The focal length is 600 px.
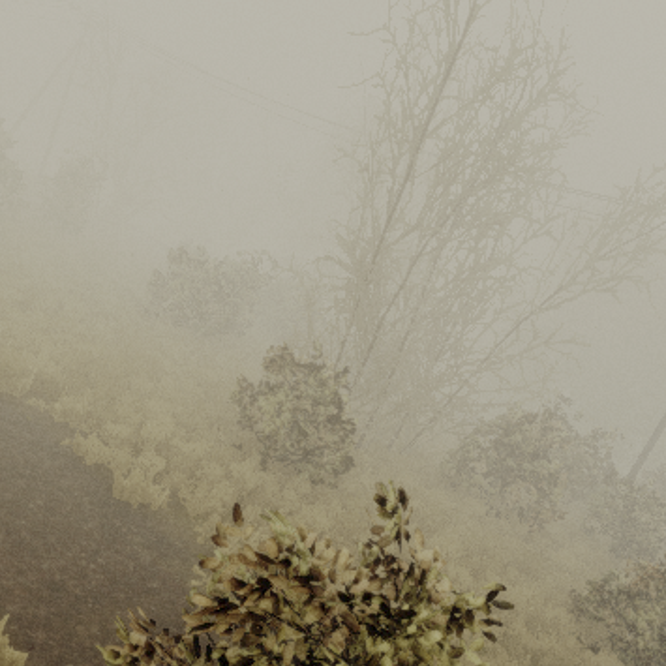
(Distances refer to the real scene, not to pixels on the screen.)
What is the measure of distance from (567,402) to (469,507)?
842cm

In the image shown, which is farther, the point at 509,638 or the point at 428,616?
the point at 509,638

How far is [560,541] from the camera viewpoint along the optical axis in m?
16.4

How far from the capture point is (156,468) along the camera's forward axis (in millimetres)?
9121

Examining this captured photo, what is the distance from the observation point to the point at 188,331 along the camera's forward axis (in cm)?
1910

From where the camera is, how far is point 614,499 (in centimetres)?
1758

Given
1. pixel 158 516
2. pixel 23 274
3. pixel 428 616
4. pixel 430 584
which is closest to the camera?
pixel 428 616

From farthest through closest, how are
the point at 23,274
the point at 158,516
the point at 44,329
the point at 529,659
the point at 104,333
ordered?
1. the point at 23,274
2. the point at 104,333
3. the point at 44,329
4. the point at 529,659
5. the point at 158,516

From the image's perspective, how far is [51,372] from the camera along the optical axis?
1079cm

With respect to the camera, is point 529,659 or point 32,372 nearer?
point 529,659

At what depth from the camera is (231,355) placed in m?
18.8

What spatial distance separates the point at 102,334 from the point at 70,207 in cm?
1707

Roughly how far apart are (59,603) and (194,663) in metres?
3.35

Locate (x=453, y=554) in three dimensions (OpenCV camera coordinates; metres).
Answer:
(2.26, 4.18, 10.77)

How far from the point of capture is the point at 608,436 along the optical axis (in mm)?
20137

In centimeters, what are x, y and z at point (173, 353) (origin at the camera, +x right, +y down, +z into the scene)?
(-423, 64, 1615)

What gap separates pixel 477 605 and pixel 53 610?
4.41 metres

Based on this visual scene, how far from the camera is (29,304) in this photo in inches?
580

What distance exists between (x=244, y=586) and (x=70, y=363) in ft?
32.7

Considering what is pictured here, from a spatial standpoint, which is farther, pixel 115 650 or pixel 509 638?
pixel 509 638
